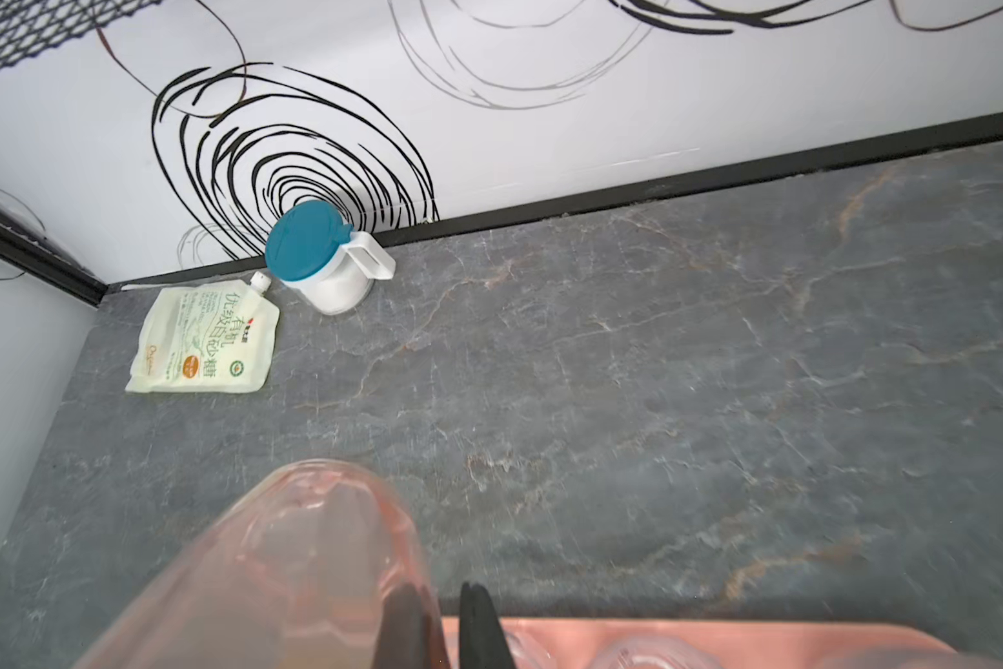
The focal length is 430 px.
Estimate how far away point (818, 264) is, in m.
0.327
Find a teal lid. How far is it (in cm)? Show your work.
Location: (312, 230)
Opposite edges: (268, 267), (339, 212)
Span in pixels = √((339 − 268)² + (267 − 212)²) = 90 px
Actual span ≈ 8.4 cm
Depth = focal length × actual span / span in pixels = 430 × 8.4 / 90 = 40.1 cm
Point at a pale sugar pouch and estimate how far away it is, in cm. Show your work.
Location: (208, 327)
Opposite edges: (202, 285), (202, 391)
Span in pixels = 391 − 285 = 106 px
Actual span ≈ 13.1 cm
Depth = focal length × actual span / span in pixels = 430 × 13.1 / 106 = 53.1 cm
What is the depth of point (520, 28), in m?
0.328
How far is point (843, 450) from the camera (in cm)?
28.1
